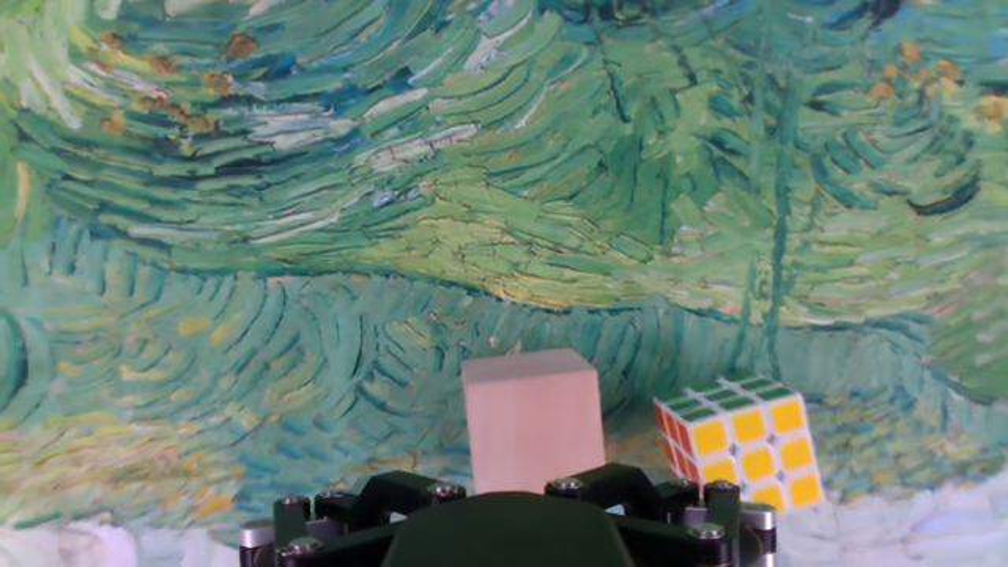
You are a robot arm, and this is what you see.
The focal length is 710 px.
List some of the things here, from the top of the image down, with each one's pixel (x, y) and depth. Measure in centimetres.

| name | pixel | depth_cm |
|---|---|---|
| wooden block | [534, 419] | 31.5 |
| Rubik's cube | [748, 432] | 32.7 |

